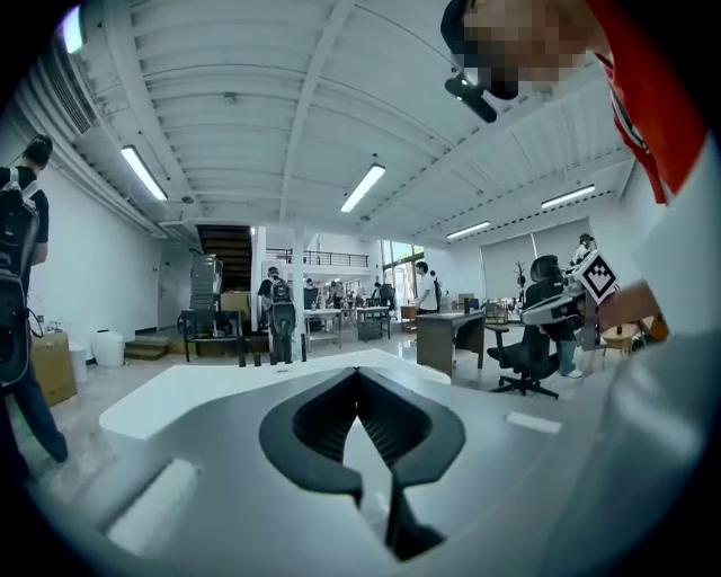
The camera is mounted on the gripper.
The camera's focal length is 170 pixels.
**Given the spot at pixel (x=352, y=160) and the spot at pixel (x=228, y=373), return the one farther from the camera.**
the spot at pixel (x=352, y=160)

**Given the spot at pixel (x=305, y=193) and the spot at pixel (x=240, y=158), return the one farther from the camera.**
the spot at pixel (x=305, y=193)

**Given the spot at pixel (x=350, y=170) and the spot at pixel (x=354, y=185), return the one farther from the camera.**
the spot at pixel (x=354, y=185)

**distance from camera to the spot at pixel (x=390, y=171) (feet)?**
7.8 ft

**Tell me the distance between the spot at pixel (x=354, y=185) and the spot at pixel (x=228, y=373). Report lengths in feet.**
10.1 ft

